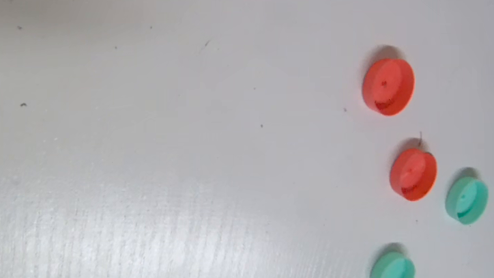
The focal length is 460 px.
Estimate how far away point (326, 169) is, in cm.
23.0
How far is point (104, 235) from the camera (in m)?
0.193
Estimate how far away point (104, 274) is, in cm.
19.7
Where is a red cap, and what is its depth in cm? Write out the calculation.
Location: (388, 80)
Edges: (376, 110), (401, 59)
Size in the image = √((401 - 376)² + (110 - 59)²) = 57 px
Actual size ≈ 2.7 cm
Distance from the camera = focal length · actual size / size in the image = 460 · 2.7 / 57 = 21.8 cm
